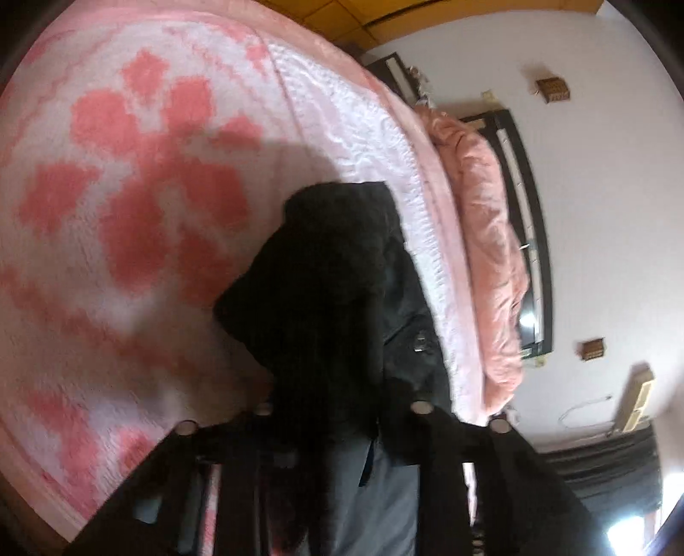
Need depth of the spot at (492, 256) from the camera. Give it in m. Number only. 0.908
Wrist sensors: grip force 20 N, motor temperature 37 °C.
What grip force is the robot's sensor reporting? The grip force is 20 N.
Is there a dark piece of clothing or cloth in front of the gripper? Yes, there is.
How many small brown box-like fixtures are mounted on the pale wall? There are two small brown fixtures on the wall.
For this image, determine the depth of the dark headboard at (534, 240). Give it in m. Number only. 1.565
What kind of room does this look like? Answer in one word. Bedroom
